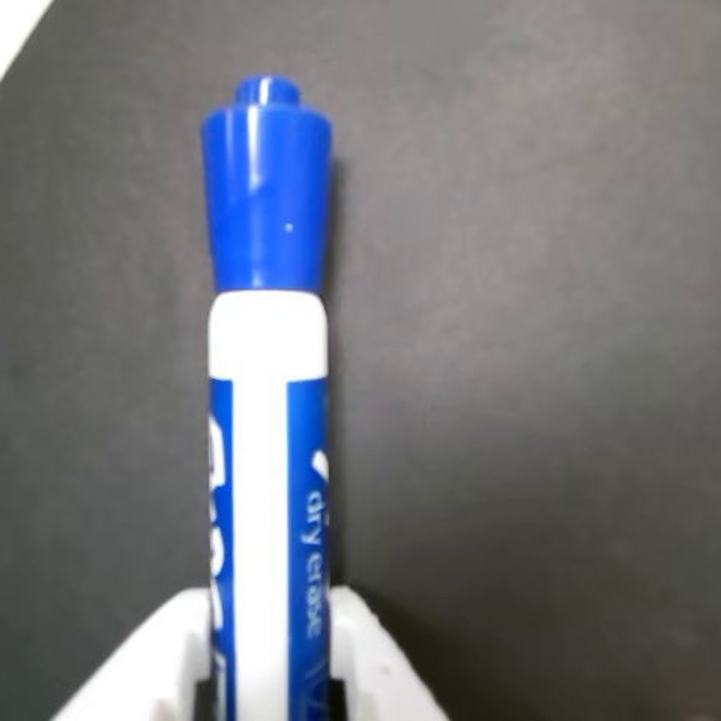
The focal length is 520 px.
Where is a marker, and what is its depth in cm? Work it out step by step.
Position in the image: (268, 143)
Endpoints: (211, 398), (325, 398)
Size in pixels = 325 - 211 = 114 px
Actual size ~ 1.5 cm
Depth = focal length * actual size / size in pixels = 520 * 1.5 / 114 = 6.8 cm
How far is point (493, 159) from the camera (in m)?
0.070
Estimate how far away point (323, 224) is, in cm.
7.0
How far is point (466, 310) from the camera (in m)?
0.073
